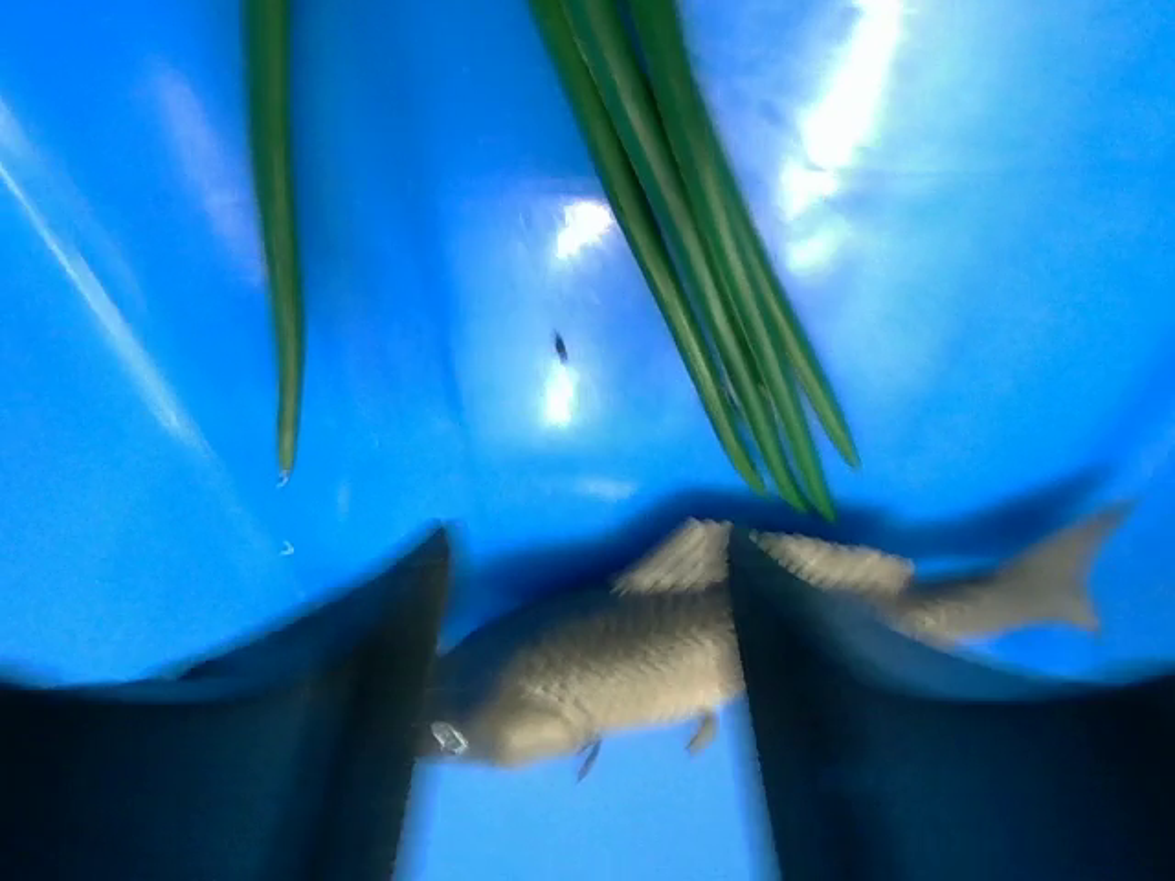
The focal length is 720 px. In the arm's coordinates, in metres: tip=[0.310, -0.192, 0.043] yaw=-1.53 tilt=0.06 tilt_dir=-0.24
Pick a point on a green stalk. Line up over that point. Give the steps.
Green stalk: at (276, 111)
Where the gripper would land: (586, 442)
Offset right in the picture ≈ -0.045 m
Offset up in the picture ≈ 0.076 m
Picture right, in the arm's axes = (cos(yaw), sin(yaw)) = (cos(-1.53), sin(-1.53)) = (0.041, -0.999)
Picture up, in the arm's axes = (-sin(yaw), cos(yaw)) = (0.999, 0.041)
Move = offset right · picture right + offset up · picture up = -0.045 · (0.041, -0.999) + 0.076 · (0.999, 0.041) = (0.074, 0.048) m
New position = tip + move = (0.310, -0.192) + (0.074, 0.048) = (0.384, -0.144) m
Length of the move = √(0.074² + 0.048²) = 0.088 m
Lined up to begin with (within 0.02 m)? 0.088 ≥ 0.02, so no
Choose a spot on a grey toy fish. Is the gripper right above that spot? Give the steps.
Grey toy fish: at (577, 669)
Where the gripper would land: (586, 442)
Offset right in the picture ≈ -0.003 m
Offset up in the picture ≈ -0.048 m
Picture right, in the arm's axes = (cos(yaw), sin(yaw)) = (cos(-1.53), sin(-1.53)) = (0.041, -0.999)
Picture up, in the arm's axes = (-sin(yaw), cos(yaw)) = (0.999, 0.041)
Move = offset right · picture right + offset up · picture up = -0.003 · (0.041, -0.999) + (-0.048) · (0.999, 0.041) = (-0.048, 0.001) m
New position = tip + move = (0.310, -0.192) + (-0.048, 0.001) = (0.262, -0.191) m
Length of the move = √((-0.048)² + 0.001²) = 0.048 m
Lined up (within 0.02 m)? 0.048 ≥ 0.02, so no
